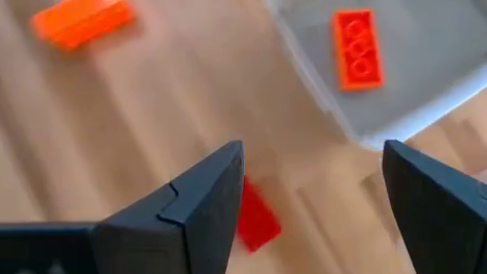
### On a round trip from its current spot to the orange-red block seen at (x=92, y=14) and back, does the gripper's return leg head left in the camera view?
no

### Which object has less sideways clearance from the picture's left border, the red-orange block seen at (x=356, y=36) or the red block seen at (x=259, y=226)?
the red block

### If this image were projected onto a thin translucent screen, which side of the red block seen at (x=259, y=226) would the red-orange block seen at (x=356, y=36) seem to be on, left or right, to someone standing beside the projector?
right

